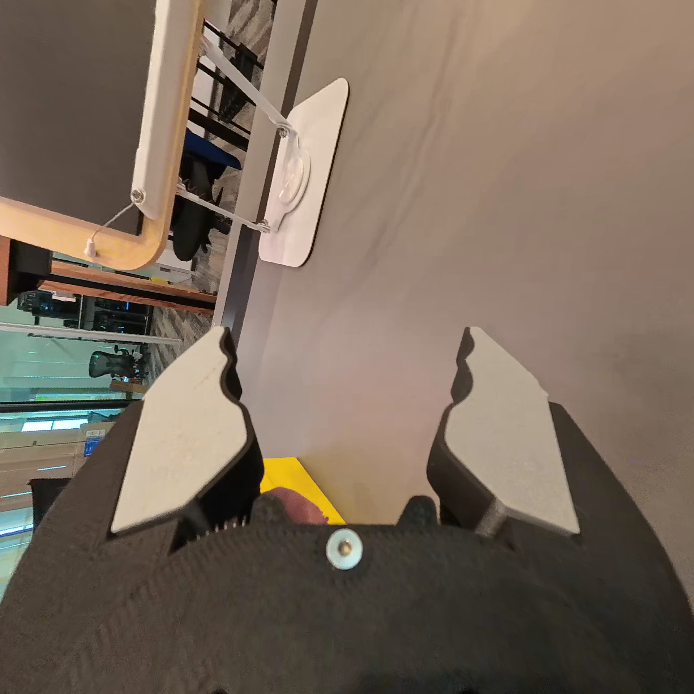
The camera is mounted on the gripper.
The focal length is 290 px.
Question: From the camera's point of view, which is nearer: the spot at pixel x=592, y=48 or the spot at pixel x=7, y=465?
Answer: spot at pixel x=592, y=48

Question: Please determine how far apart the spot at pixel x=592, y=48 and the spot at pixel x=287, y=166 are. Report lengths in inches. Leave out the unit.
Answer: 13.7

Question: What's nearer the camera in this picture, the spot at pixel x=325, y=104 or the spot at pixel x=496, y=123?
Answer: spot at pixel x=496, y=123

